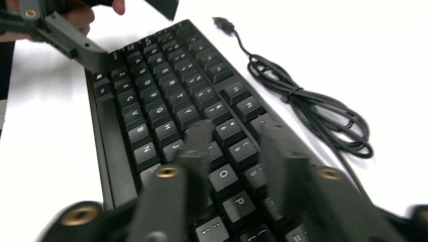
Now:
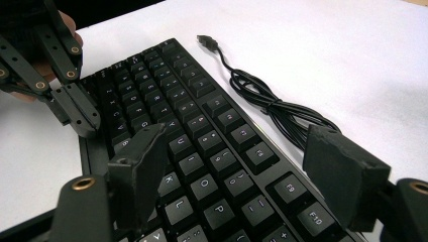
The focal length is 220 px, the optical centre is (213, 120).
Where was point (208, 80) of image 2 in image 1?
[225, 65]
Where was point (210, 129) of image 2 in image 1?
[228, 117]
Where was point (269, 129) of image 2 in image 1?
[289, 118]
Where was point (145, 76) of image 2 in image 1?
[159, 59]
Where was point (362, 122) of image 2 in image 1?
[390, 114]
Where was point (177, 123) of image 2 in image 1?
[193, 110]
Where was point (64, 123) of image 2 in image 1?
moved
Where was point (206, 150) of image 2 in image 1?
[225, 139]
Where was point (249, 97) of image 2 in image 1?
[269, 84]
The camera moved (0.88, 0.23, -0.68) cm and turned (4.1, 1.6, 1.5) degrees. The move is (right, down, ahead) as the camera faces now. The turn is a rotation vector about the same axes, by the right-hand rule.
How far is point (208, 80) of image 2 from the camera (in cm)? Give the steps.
In image 1: (225, 65)
Lens distortion: small
With the camera's turn undone = (225, 65) rotated by (-4.1, -1.6, -1.5) degrees = (217, 81)
Shift in x = 217 - 208 = 9 px, too small to triangulate
Estimated depth: about 20.2 cm
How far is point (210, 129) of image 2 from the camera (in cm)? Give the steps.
In image 1: (228, 117)
Lens distortion: small
With the camera's turn undone = (228, 117) rotated by (-4.1, -1.6, -1.5) degrees = (222, 132)
Shift in x = 222 - 210 = 12 px
Pixels from centre = 222 - 213 = 9 px
Depth = (focal length * move right - pixels from centre * move ahead) / shift = (220 * 0.88 - 9 * (-0.68)) / 12 = (193.6 - (-6.12)) / 12 = 199.72 / 12 = 16.6 cm
